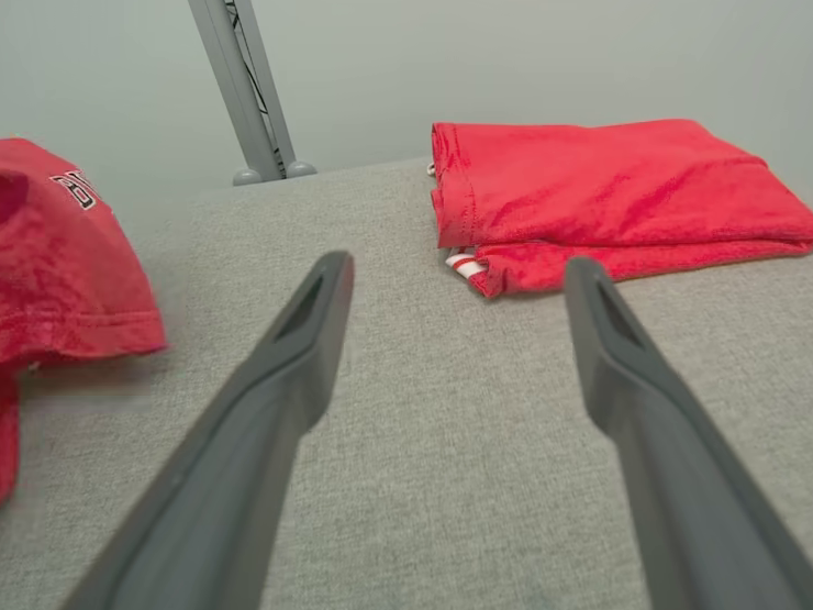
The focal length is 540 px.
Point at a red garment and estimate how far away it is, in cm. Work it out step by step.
Location: (639, 195)
Edges: (435, 210), (803, 205)
Apparent span = √((803 − 435)² + (210 − 205)²) = 368 px
Physical span ≈ 20.5 cm
Distance = focal length × physical span ÷ apparent span = 540 × 20.5 ÷ 368 = 30.1 cm
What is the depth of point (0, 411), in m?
0.21
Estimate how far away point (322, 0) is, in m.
0.59
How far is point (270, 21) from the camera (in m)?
0.60
